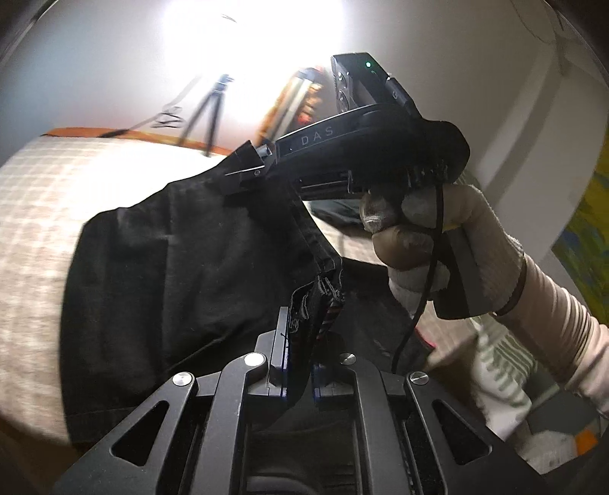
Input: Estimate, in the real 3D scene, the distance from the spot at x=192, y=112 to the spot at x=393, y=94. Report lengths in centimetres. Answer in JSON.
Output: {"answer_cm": 48.9}
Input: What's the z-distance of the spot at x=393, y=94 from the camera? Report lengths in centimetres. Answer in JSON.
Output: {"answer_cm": 9.8}
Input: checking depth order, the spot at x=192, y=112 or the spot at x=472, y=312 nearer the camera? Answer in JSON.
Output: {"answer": "spot at x=472, y=312"}
